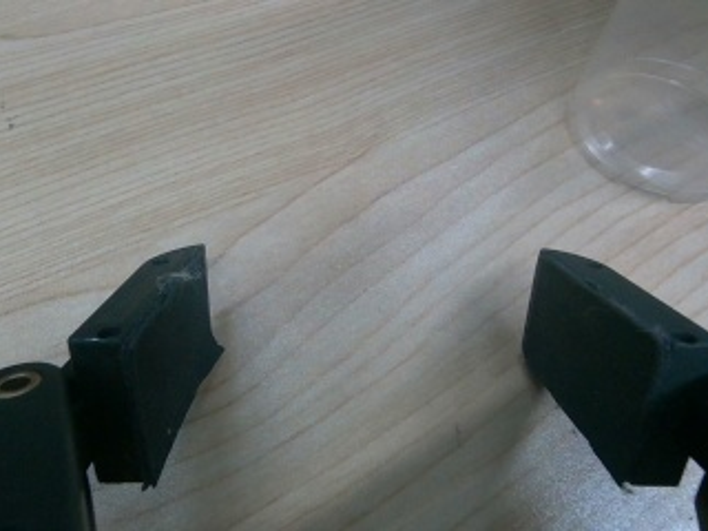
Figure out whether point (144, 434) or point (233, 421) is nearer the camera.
Point (144, 434).
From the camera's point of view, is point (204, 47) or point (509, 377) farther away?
Point (204, 47).
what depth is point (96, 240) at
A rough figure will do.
11 centimetres.
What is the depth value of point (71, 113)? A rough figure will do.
13 centimetres.
